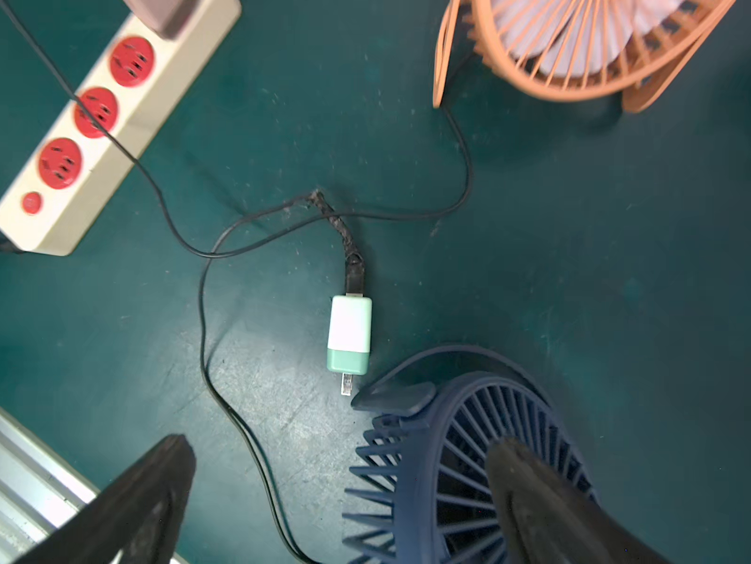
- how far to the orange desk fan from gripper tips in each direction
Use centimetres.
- Right by 14 centimeters / up by 12 centimeters / forward by 16 centimeters.
